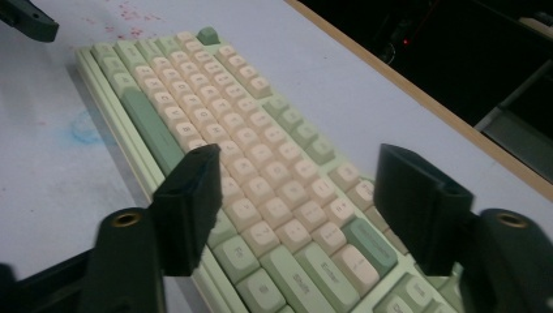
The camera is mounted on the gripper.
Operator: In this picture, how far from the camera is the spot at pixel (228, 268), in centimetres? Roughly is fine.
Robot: 15 centimetres.
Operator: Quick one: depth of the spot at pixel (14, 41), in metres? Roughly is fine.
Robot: 0.26 metres.
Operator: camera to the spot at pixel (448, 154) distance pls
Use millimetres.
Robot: 342 millimetres.
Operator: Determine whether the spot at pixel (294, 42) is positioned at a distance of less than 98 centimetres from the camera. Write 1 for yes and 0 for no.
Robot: 1
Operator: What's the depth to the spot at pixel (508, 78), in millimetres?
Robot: 1313 millimetres.
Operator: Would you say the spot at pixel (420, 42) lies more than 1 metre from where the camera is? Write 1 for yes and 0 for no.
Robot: 1
